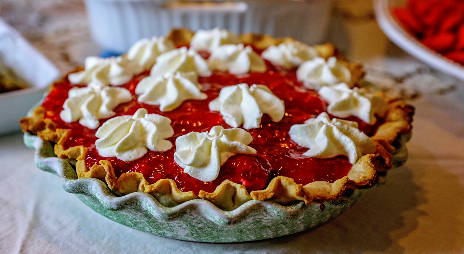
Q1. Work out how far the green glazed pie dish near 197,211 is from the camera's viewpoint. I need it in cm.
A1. Approx. 35.9 cm.

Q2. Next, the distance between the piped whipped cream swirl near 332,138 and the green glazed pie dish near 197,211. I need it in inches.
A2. Approx. 4.2 in.

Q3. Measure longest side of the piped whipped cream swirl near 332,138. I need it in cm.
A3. Approx. 5.8 cm.

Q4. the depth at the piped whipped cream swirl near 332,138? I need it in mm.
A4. Approx. 408 mm.

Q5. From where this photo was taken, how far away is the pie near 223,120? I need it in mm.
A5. Approx. 422 mm.

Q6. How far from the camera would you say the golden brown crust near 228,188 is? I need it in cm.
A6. Approx. 37.1 cm.

